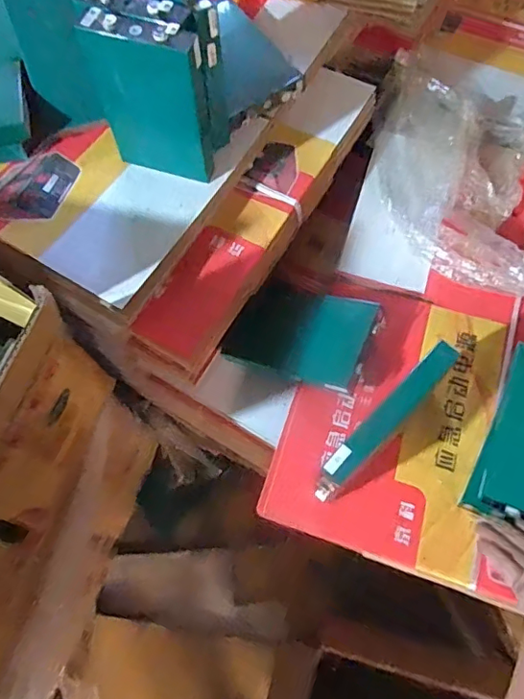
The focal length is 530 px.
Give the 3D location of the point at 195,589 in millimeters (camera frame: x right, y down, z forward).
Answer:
(-153, 545, 1254)

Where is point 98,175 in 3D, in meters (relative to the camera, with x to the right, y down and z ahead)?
(-0.235, -0.250, 0.749)

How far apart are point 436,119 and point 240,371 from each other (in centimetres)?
53.2

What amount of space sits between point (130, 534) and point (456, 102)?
1122 millimetres

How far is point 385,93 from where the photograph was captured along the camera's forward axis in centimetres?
92.4

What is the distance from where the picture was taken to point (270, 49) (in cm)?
93.3

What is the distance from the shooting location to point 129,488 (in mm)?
1129

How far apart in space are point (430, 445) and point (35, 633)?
679 mm

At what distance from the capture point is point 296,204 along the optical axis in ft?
2.544

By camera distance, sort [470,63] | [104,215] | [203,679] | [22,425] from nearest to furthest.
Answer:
[22,425] < [104,215] < [470,63] < [203,679]

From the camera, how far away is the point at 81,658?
111.5cm

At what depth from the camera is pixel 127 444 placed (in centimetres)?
100.6

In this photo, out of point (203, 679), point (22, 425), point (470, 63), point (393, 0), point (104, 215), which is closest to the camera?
point (22, 425)

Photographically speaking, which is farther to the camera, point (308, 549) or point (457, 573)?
point (308, 549)

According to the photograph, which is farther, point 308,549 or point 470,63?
point 308,549

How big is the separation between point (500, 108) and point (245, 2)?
19.12 inches

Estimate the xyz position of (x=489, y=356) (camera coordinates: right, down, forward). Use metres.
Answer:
(0.327, 0.009, 0.775)

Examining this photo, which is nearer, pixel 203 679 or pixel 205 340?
pixel 205 340

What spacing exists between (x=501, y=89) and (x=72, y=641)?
130.9 centimetres

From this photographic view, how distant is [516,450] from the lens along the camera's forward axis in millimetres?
674

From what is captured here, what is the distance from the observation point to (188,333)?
0.712 meters

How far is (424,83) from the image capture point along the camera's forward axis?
2.958 feet

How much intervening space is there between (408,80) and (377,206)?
0.810 feet
